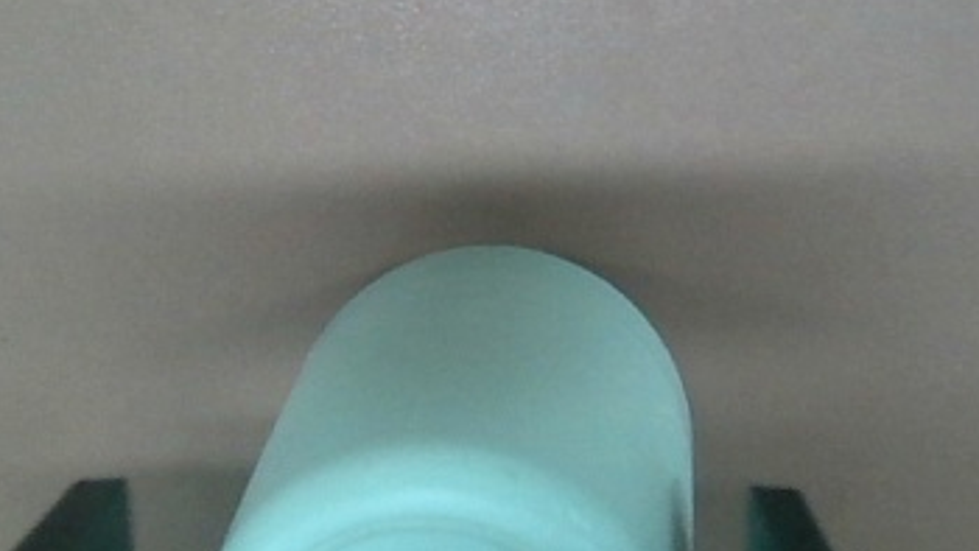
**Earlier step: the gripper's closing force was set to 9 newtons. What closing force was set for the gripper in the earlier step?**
The closing force was set to 9 newtons.

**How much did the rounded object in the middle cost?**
The photo can't show what it cost, so I can't tell.

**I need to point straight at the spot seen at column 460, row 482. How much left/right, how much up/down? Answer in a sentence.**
For the TCP to aim directly at the spot seen at column 460, row 482, the required in-plane correction is 4mm to the right and 27mm up.

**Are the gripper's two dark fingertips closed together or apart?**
They are apart, one on each side of the view.

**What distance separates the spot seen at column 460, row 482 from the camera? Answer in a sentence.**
The depth of the spot seen at column 460, row 482 is 115mm.

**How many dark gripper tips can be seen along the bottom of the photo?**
There are two dark gripper tips.

